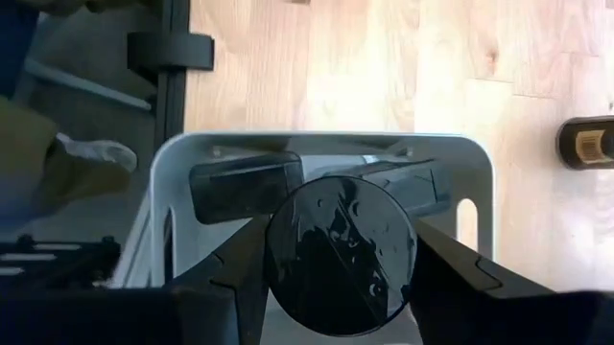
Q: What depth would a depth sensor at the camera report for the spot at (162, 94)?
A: 23.0 centimetres
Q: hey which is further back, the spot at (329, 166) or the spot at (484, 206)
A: the spot at (329, 166)
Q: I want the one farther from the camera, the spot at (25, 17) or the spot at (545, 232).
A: the spot at (25, 17)
